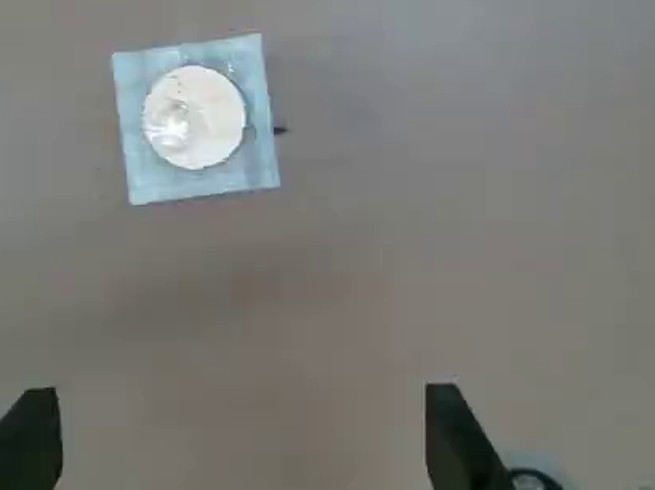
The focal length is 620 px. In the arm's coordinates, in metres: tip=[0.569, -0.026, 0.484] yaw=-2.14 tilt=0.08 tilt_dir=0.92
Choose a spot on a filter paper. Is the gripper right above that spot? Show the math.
Filter paper: at (196, 119)
Where the gripper would land: (313, 174)
Gap right in the image ≈ -0.089 m
Gap up in the image ≈ 0.059 m
Image right, in the arm's axes = (cos(yaw), sin(yaw)) = (cos(-2.14), sin(-2.14)) = (-0.539, -0.842)
Image up, in the arm's axes = (-sin(yaw), cos(yaw)) = (0.842, -0.539)
Move = gap right × image right + gap up × image up = -0.089 × (-0.539, -0.842) + 0.059 × (0.842, -0.539) = (0.098, 0.043) m
Target = tip + move = (0.569, -0.026) + (0.098, 0.043) = (0.667, 0.017) m
Length of the move = √(0.098² + 0.043²) = 0.107 m
Lined up (within 0.02 m)? 0.107 ≥ 0.02, so no
